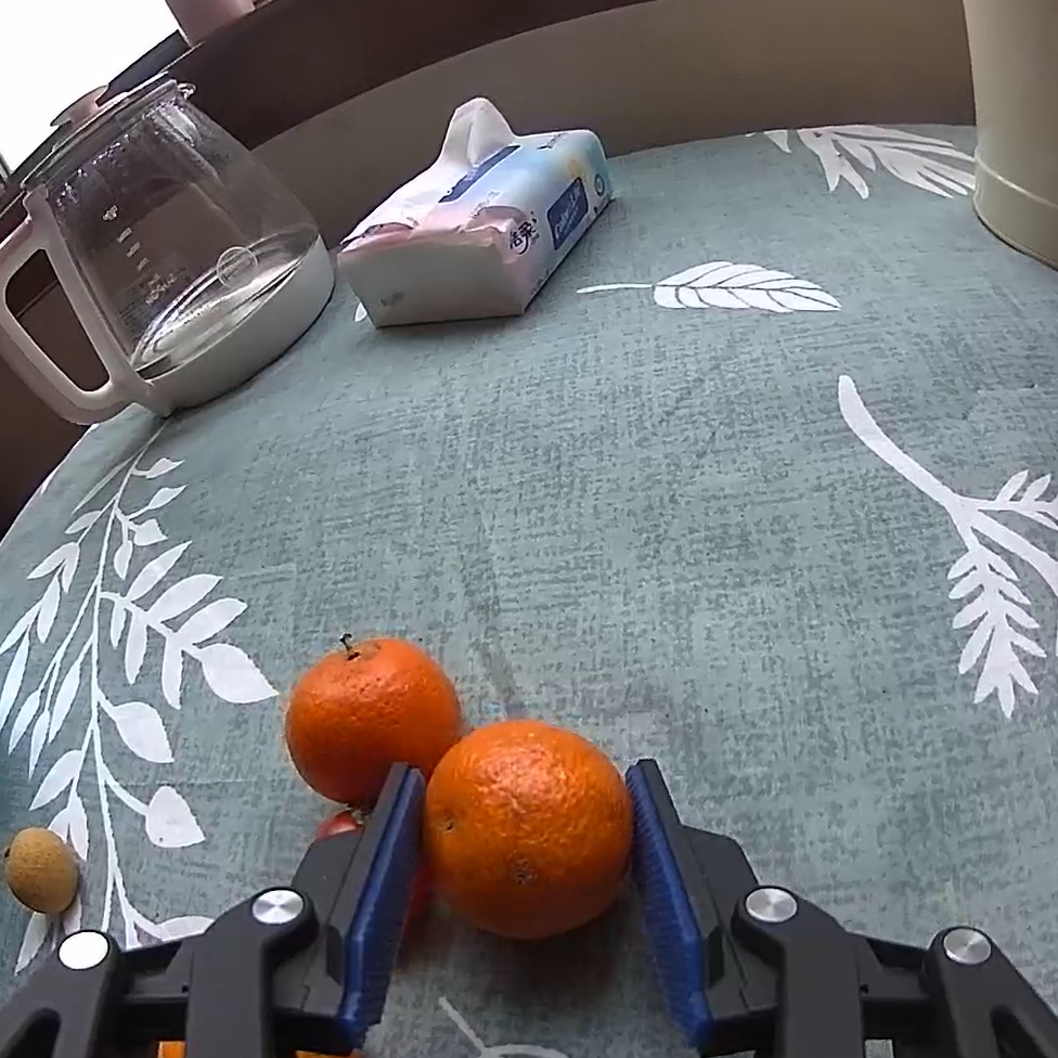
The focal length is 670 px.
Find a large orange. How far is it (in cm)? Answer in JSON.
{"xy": [527, 815], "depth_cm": 10.2}
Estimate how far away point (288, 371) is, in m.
0.317
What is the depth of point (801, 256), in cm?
22.5
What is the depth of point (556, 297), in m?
0.264
